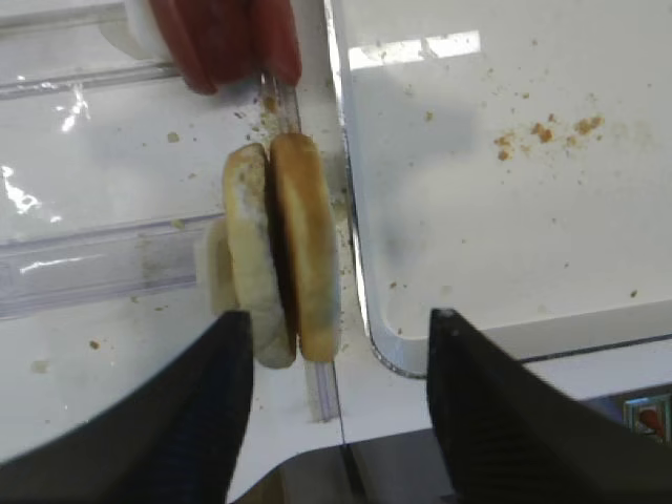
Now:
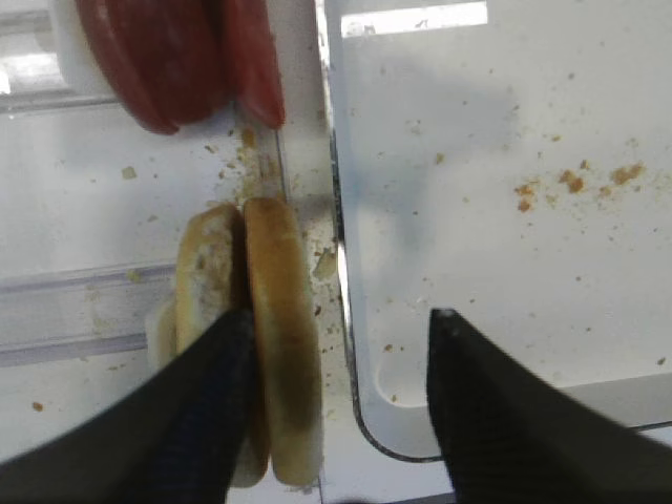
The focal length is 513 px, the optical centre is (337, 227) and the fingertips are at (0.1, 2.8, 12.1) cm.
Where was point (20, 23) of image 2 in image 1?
[87, 15]
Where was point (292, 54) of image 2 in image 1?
[303, 33]
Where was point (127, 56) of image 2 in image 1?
[181, 18]
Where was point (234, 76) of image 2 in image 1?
[261, 39]
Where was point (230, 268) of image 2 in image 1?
[264, 182]
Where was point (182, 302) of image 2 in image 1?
[229, 204]
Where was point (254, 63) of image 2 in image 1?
[278, 22]
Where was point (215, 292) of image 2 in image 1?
[254, 197]
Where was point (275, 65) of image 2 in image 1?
[294, 28]
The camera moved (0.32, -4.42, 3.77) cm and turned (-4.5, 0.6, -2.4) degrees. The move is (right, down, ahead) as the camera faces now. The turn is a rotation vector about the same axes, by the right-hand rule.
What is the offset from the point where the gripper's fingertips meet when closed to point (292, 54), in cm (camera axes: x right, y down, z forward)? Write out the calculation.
Match in image 1: (303, 33)
Lens distortion: small
Corrected for the turn = (303, 33) rotated by (4.5, -0.6, 2.4) degrees = (306, -16)
Shift in y = -16 - 54 = -70 px
Pixels from centre = -16 - 227 = -243 px
Depth = (focal length × move down - pixels from centre × move ahead) / shift = (513 × (-4.42) - (-243) × 3.77) / (-70) = (-2267.46 - (-916.11)) / (-70) = -1351.35 / (-70) = 19.3 cm
Right of the camera = (x - centre x) × depth / focal length = (292 - 337) × 19.3 / 513 = -1.7 cm
Down from the camera = (y - centre y) × depth / focal length = (54 - 227) × 19.3 / 513 = -6.5 cm
Offset = (right, down, depth) - fingertips = (-1.7, -6.5, 19.3) - (0.1, 2.8, 12.1) = (-1.8, -9.3, 7.2) cm
Between the fingers? no
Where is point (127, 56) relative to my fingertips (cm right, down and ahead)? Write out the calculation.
Match in image 1: (181, 18)
Lens distortion: small
Corrected for the turn = (181, 18) rotated by (4.5, -0.6, 2.4) degrees = (179, -38)
Shift in y = -38 - 56 = -94 px
Pixels from centre = -38 - 227 = -265 px
Depth = (focal length × move down - pixels from centre × move ahead) / shift = (513 × (-4.42) - (-265) × 3.77) / (-94) = (-2267.46 - (-999.05)) / (-94) = -1268.41 / (-94) = 13.5 cm
Right of the camera = (x - centre x) × depth / focal length = (127 - 337) × 13.5 / 513 = -5.5 cm
Down from the camera = (y - centre y) × depth / focal length = (56 - 227) × 13.5 / 513 = -4.5 cm
Offset = (right, down, depth) - fingertips = (-5.5, -4.5, 13.5) - (0.1, 2.8, 12.1) = (-5.6, -7.3, 1.4) cm
Between the fingers? no
